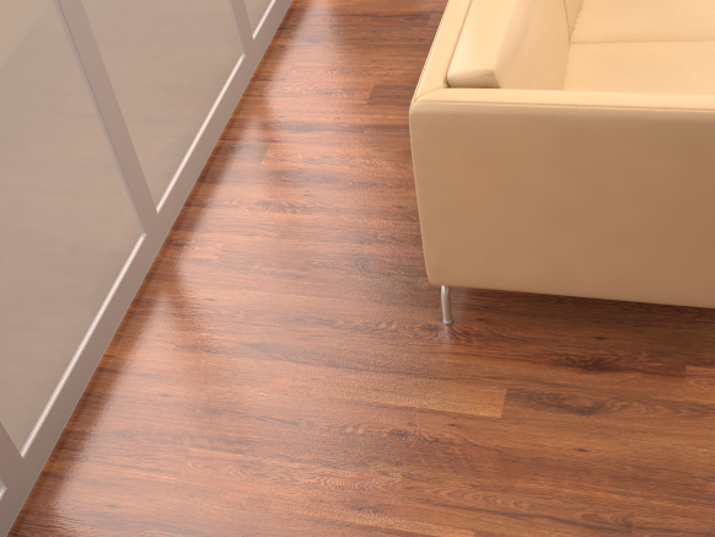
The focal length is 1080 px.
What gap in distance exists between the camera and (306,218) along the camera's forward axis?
369cm

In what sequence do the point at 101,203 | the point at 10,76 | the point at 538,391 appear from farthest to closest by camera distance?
the point at 101,203 > the point at 538,391 > the point at 10,76

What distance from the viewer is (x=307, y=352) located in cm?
325

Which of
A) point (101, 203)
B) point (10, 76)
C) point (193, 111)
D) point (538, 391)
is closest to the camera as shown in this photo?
point (10, 76)

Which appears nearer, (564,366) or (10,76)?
(10,76)

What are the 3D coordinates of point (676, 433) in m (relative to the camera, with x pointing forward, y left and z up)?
(2.86, -0.83, -0.43)

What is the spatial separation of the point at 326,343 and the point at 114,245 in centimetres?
74

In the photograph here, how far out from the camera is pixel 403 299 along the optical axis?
3351mm

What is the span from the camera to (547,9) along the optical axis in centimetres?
308

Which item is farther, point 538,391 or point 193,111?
point 193,111

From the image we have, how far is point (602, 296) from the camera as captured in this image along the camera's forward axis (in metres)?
3.00

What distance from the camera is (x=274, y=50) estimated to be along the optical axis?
4.46 meters

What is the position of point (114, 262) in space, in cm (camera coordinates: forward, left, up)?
(337, 76, 2)

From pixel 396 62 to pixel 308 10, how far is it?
0.59 metres

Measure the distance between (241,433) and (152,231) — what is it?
2.86ft

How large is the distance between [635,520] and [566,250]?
0.72m

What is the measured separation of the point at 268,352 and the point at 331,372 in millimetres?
221

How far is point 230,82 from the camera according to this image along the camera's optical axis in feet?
13.5

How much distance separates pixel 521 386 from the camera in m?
3.04

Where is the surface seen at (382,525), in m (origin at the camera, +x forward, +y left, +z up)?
(2.77, -0.06, -0.66)

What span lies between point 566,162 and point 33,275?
145cm

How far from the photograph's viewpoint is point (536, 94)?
2663 millimetres

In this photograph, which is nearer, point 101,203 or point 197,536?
point 197,536
